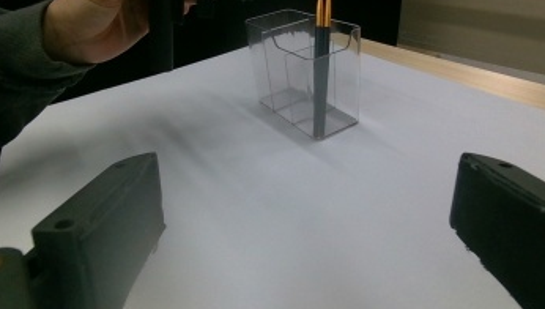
Question: how far the spot at pixel (456,43) from the holder near (298,68)
Round it.
Answer: 142 centimetres.

Question: Which sits closer to the camera, the spot at pixel (392,37) or the holder near (298,68), in this frame?
Answer: The holder near (298,68).

Question: For this image, determine the depth of the spot at pixel (40,180). Round it.
Answer: 35 centimetres.

Question: Between the spot at pixel (456,43) and the spot at pixel (49,123), what's closest to the camera?
Answer: The spot at pixel (49,123).

